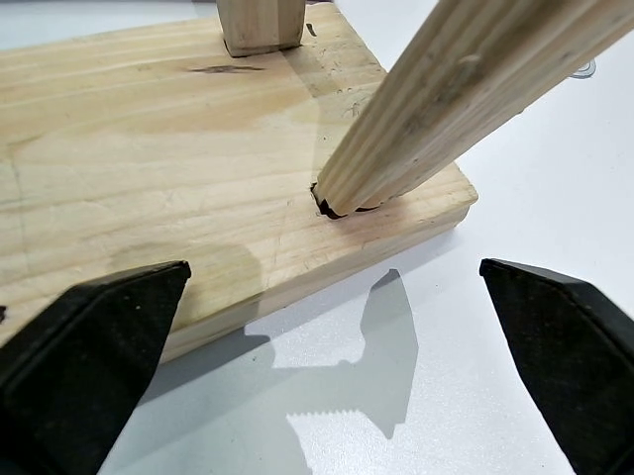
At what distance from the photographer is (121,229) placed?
10.6 centimetres

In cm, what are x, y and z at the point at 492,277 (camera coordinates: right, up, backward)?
(5.1, -0.7, -9.1)

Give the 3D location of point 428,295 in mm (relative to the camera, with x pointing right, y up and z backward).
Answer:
(48, -19, -140)

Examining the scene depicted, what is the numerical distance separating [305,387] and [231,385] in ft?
0.092

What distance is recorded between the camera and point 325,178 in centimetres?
10.8

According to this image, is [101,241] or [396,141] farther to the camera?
[101,241]

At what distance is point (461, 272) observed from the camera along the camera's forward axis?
0.147 metres

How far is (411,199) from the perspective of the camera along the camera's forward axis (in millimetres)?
130

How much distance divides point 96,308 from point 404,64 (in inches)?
3.20

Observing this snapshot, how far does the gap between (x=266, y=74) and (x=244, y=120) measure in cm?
3.2

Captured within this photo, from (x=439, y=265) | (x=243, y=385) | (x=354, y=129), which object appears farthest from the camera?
(x=439, y=265)

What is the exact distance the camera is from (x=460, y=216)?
14.6cm

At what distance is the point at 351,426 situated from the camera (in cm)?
11.3

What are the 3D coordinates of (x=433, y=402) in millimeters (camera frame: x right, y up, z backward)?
(43, -60, -121)

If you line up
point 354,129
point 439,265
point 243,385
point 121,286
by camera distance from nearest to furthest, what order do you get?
point 121,286 < point 354,129 < point 243,385 < point 439,265

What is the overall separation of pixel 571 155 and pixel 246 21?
20.7cm

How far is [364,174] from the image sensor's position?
0.091 metres

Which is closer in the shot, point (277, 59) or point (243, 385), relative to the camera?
point (243, 385)

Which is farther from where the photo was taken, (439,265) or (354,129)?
(439,265)

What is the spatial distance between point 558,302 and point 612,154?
8.32 inches

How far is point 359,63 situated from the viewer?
16.0 centimetres

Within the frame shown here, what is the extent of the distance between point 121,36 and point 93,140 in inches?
2.55

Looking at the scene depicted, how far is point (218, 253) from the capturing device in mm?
107
